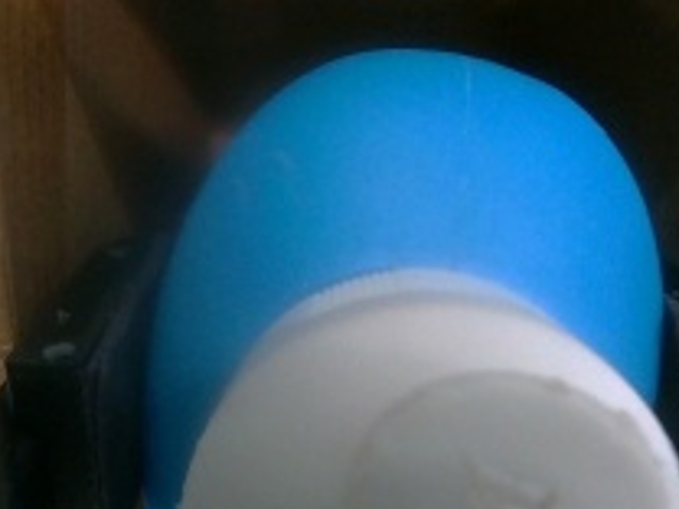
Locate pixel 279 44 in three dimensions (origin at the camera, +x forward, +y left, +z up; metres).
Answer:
(0.217, 0.019, 0.066)

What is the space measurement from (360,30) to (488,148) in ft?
0.51

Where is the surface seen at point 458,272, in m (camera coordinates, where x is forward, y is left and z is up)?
(0.069, -0.011, -0.002)

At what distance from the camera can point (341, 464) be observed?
52 mm

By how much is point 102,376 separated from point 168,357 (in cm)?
1.0

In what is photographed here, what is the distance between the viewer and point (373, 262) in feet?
0.23

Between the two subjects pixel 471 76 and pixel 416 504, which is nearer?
pixel 416 504

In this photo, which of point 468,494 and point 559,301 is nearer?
point 468,494

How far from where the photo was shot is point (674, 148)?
0.09 metres

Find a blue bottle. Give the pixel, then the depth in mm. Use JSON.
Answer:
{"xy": [406, 249], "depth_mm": 69}

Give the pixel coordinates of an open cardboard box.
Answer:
(31, 109)

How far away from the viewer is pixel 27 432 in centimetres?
6.8

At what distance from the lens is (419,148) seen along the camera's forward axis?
72 mm

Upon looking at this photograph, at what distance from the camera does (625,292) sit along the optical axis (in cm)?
7.8

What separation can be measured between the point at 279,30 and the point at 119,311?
159 millimetres

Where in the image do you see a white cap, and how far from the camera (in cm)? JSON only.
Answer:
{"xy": [439, 474], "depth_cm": 5.2}

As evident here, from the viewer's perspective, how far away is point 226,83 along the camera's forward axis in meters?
0.22

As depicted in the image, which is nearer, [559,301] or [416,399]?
[416,399]

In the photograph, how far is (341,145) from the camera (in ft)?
0.24
